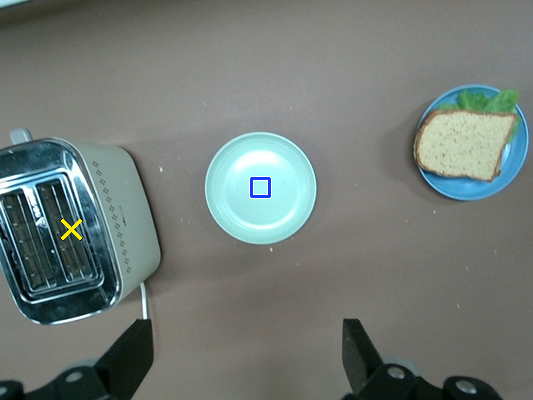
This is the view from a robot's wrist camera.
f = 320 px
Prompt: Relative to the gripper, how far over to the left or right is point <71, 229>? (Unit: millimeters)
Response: 258 left

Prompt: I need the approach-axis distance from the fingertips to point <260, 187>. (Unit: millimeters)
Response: 432

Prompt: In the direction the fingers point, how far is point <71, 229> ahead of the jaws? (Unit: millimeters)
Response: 270

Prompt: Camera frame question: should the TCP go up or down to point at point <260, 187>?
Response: up

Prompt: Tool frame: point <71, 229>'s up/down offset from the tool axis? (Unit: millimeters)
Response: 3 up

